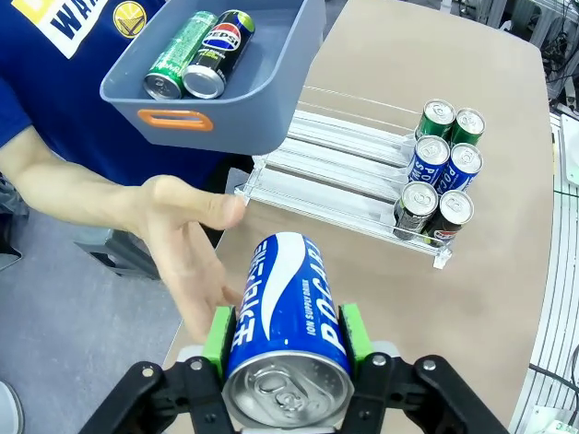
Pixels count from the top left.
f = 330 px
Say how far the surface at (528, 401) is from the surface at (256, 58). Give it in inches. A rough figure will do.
32 inches.
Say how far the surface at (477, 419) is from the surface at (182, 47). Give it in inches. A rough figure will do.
16 inches.
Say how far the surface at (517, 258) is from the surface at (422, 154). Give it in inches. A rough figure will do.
11 inches.
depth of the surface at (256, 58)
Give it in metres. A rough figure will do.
0.39 metres.
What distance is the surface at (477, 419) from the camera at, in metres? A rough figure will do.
0.07 metres.
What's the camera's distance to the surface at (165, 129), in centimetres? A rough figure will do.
34 centimetres.
